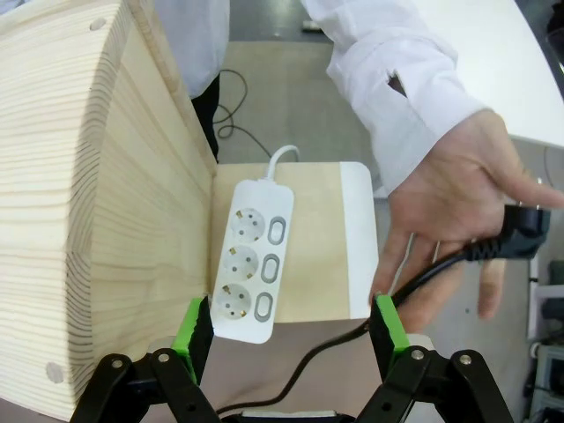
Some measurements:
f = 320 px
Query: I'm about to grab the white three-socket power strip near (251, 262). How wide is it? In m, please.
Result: Approx. 0.069 meters.
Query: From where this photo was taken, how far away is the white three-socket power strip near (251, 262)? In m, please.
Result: Approx. 0.336 meters.
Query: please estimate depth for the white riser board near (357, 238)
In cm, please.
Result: Approx. 38.2 centimeters.
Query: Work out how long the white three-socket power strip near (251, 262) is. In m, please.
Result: Approx. 0.178 meters.
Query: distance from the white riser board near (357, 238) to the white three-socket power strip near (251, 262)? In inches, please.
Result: Approx. 5.3 inches.
